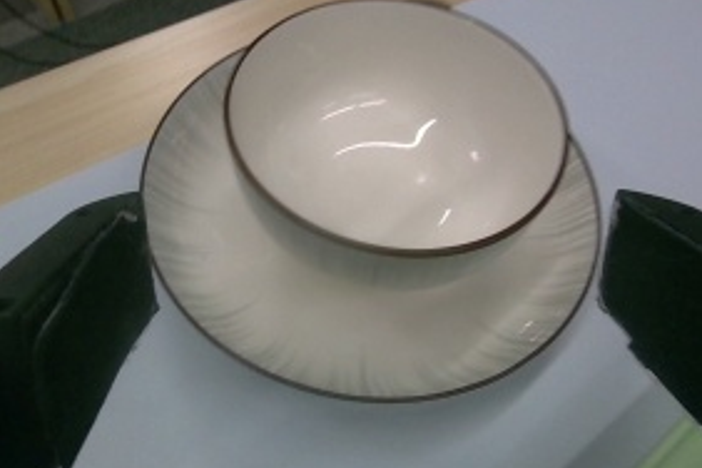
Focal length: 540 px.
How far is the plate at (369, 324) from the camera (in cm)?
19.6
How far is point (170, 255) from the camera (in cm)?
19.6
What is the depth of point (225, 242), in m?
0.22
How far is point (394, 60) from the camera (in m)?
0.22
